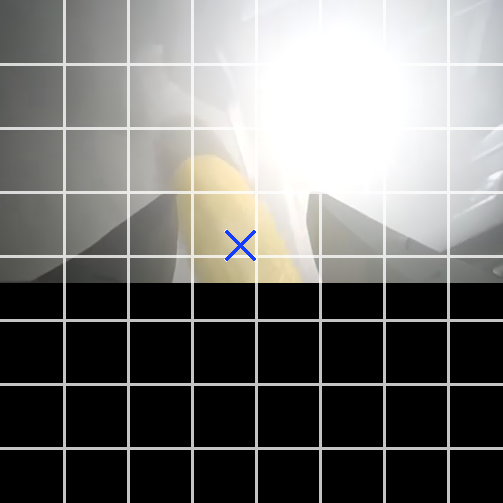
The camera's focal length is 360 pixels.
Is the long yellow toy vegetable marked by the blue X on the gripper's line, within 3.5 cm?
yep
